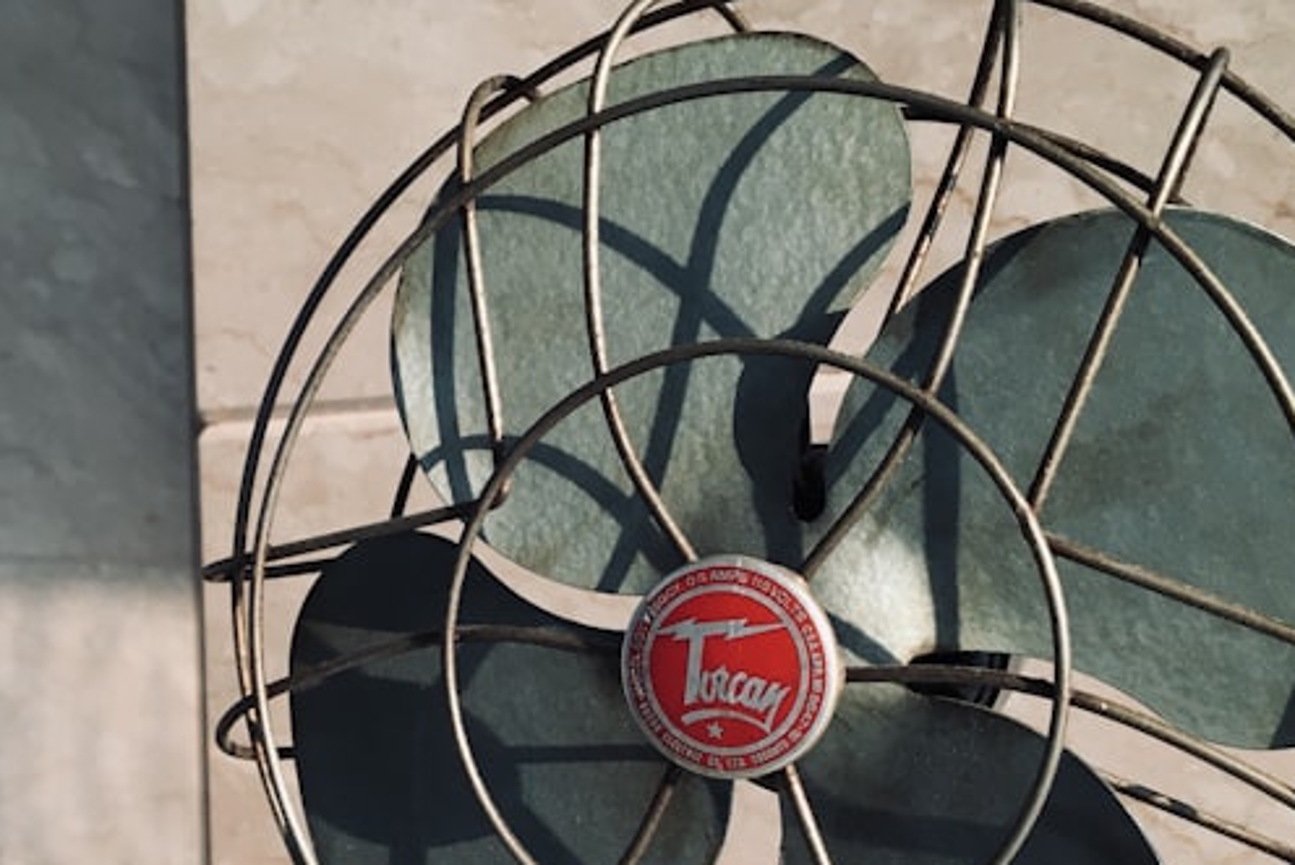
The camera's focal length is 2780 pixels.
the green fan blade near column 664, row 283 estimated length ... 16.7 centimeters
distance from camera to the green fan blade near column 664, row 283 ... 77.9 centimeters
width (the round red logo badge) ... 5.7 centimeters
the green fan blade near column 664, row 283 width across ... 11.4 centimeters
